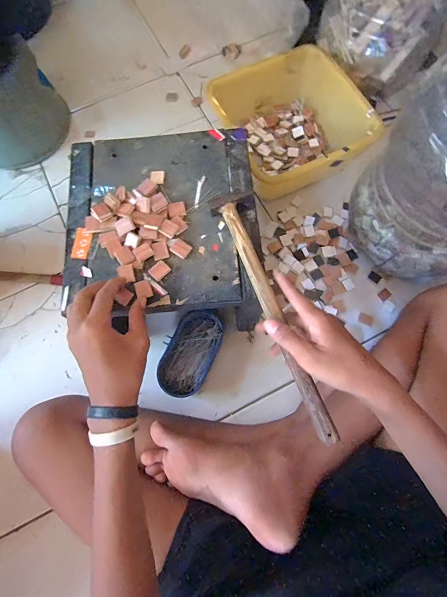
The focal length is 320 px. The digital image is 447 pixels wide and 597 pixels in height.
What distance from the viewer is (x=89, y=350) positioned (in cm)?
33.6

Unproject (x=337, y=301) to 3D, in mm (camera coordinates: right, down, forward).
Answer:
(218, 6, 612)

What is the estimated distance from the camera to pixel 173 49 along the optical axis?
32.84 inches

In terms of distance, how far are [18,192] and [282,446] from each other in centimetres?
75.6

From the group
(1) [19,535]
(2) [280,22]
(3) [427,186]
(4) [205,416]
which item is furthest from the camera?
(2) [280,22]

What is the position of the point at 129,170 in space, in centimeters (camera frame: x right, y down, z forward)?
(-14.0, -19.0, 47.4)

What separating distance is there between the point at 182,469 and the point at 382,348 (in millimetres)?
357

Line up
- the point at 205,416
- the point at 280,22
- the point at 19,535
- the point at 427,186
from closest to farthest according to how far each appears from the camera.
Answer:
1. the point at 427,186
2. the point at 205,416
3. the point at 19,535
4. the point at 280,22

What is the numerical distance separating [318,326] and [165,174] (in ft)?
1.019

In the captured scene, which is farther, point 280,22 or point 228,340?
point 280,22

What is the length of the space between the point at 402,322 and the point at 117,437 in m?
0.439

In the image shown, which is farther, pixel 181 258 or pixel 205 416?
pixel 205 416

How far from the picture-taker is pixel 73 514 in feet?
1.420

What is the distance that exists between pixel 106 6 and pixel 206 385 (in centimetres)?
104.0

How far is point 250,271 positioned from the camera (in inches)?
16.06

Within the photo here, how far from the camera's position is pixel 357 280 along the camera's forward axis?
62.5cm

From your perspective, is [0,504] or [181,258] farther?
[0,504]

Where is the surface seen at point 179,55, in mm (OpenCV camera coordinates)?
(-114, -632, 829)

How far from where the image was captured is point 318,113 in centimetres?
70.4

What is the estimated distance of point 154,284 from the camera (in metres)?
0.420

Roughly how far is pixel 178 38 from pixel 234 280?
31.53 inches

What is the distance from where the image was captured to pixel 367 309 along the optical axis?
60.7 cm

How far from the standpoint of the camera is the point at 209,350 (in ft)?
1.923
